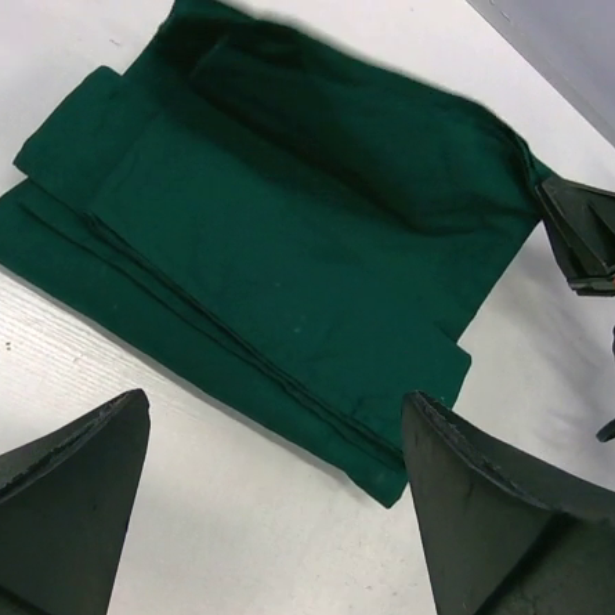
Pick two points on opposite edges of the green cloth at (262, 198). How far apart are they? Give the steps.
Real span ≈ 32.4 cm
Opposite edges: (80, 84), (465, 326)
Span in pixels = sqrt((465 - 80)^2 + (326 - 84)^2) = 455 px
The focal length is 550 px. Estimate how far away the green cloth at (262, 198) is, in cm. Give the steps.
Distance from the camera = focal length * real span / span in pixels = 550 * 32.4 / 455 = 39.2 cm
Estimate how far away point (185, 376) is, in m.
0.350
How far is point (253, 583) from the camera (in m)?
0.370
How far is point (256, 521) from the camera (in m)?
0.375
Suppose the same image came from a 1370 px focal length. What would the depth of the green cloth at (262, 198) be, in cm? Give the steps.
Distance from the camera = focal length * real span / span in pixels = 1370 * 32.4 / 455 = 97.6 cm
